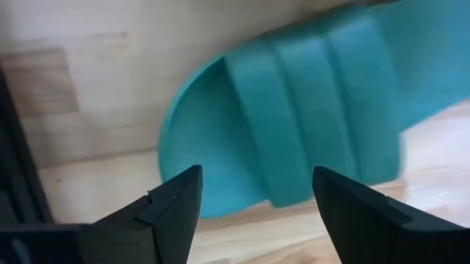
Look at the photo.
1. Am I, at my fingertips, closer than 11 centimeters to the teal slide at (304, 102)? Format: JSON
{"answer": true}
